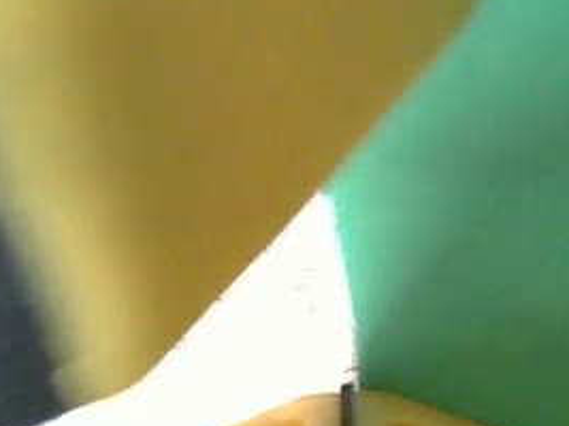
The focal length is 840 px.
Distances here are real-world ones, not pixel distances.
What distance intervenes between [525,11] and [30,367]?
0.042 meters

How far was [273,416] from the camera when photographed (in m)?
0.085

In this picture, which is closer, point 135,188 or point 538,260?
point 135,188

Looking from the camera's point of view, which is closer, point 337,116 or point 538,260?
point 337,116

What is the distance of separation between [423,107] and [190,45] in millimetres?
41

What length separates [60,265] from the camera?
0.130 feet

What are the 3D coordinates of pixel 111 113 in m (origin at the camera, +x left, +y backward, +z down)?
(0.007, -0.034, -0.004)

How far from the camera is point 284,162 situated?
0.046 m

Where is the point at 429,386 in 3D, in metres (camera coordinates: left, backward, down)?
(-0.015, -0.087, 0.018)

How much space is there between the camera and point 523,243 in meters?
0.070

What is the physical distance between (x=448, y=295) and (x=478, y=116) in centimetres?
2.0

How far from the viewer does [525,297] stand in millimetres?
72

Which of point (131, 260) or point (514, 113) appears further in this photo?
point (514, 113)

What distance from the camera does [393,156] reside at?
0.256 ft

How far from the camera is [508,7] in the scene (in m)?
0.061

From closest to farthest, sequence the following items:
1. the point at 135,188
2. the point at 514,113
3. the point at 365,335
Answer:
the point at 135,188 < the point at 514,113 < the point at 365,335

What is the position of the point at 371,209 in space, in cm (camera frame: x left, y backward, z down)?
(-0.9, -8.3, 0.0)

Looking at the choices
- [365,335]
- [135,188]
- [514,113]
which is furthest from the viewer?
[365,335]

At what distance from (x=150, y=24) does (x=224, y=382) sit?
9.6 centimetres

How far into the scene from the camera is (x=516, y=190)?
0.068 metres

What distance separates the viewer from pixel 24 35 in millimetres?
31
